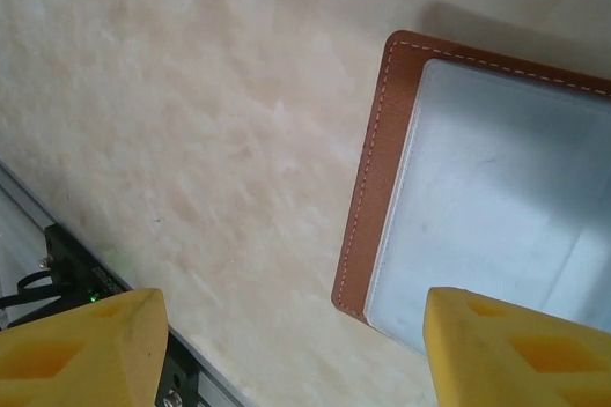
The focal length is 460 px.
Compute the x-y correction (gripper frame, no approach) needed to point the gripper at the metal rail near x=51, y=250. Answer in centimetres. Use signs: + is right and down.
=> -21.1, 18.8
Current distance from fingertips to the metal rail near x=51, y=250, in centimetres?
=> 37.4
